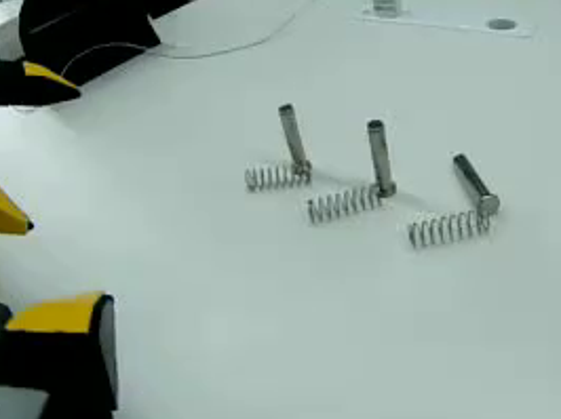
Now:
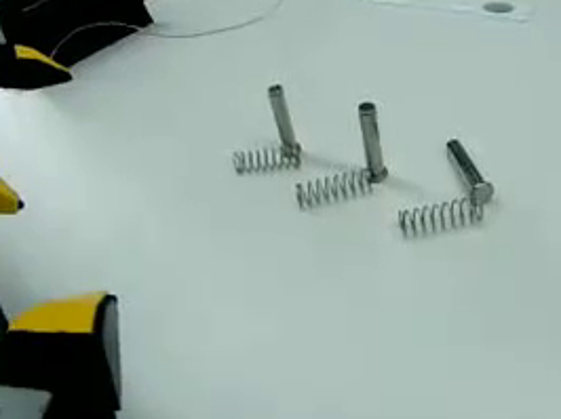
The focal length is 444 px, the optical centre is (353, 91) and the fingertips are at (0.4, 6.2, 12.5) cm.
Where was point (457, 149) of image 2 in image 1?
[464, 163]
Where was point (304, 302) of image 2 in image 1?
[315, 312]
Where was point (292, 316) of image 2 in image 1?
[303, 326]
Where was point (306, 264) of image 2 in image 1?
[317, 276]
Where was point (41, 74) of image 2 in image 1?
[50, 92]
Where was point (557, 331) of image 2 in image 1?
out of view
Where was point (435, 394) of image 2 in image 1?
[443, 398]
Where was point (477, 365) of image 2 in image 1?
[484, 369]
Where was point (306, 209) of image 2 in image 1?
[317, 224]
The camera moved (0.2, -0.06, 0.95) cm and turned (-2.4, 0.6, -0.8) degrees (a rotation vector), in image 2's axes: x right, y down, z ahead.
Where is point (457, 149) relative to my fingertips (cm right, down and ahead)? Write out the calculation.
Same point in image 1: (464, 163)
Lens distortion: small
Without the rotation = (464, 163) rotated by (2.4, -0.6, 0.8) degrees = (458, 145)
Disparity in y = 145 - 149 = -4 px, too small to triangulate
Depth by eye: about 30.6 cm
Right of the camera: about 7.4 cm
Down from the camera: about 4.1 cm
Offset = (right, down, depth) - fingertips = (7.4, 4.1, 30.6) - (0.4, 6.2, 12.5) = (7.0, -2.1, 18.1) cm
If I closed now, would that point be between the fingertips? no
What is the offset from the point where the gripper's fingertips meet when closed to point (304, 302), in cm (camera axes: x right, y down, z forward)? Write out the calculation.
Same point in image 1: (315, 312)
Lens distortion: too large to triangulate
Depth by eye: about 22.4 cm
Right of the camera: about -2.7 cm
Down from the camera: about 11.6 cm
Offset = (right, down, depth) - fingertips = (-2.7, 11.6, 22.4) - (0.4, 6.2, 12.5) = (-3.1, 5.4, 9.9) cm
If I closed now, would that point be between the fingertips? no
